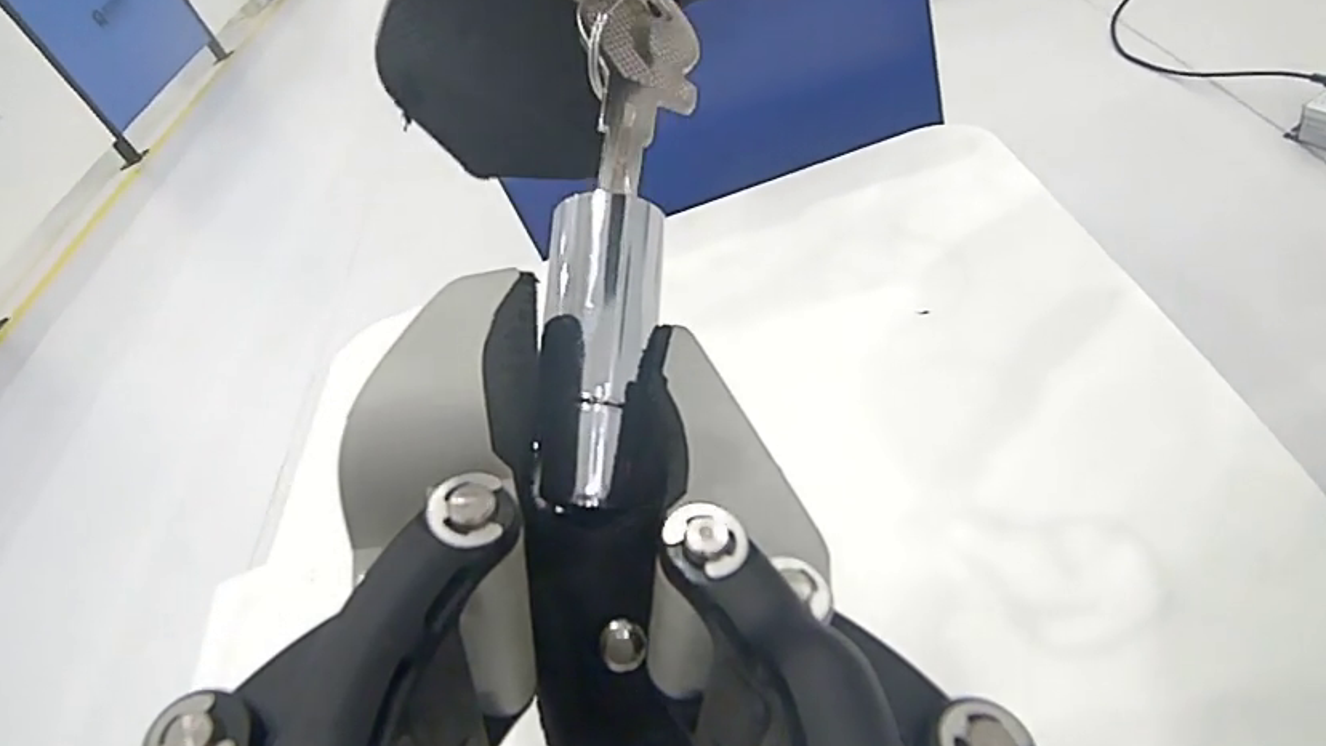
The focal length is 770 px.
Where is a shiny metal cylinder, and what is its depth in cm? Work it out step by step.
Position in the image: (606, 258)
Endpoints: (588, 507), (609, 192)
Apparent span = sqrt((609 - 588)**2 + (507 - 192)**2) = 316 px
True span ~ 4.8 cm
Depth = focal length * true span / apparent span = 770 * 4.8 / 316 = 11.7 cm
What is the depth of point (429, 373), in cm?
10.8
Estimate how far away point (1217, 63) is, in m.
1.436
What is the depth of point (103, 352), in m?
2.478
